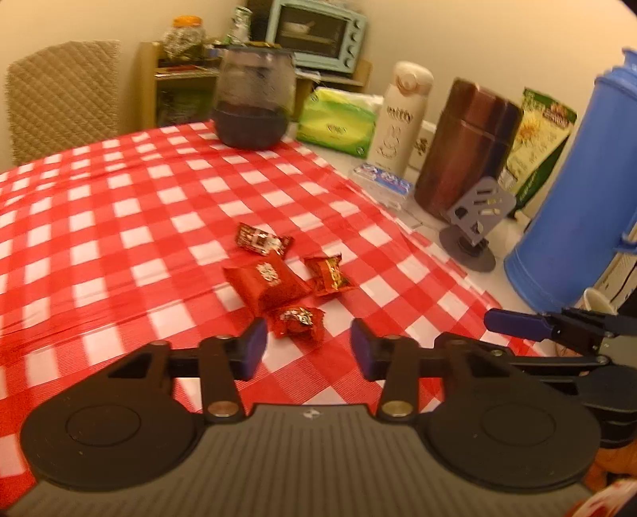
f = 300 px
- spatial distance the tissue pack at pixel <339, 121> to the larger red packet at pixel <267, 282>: 0.386 m.
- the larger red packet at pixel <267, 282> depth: 0.208 m.
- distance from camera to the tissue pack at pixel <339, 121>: 0.489 m.
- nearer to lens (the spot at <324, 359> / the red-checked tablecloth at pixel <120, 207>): The spot at <324, 359>.
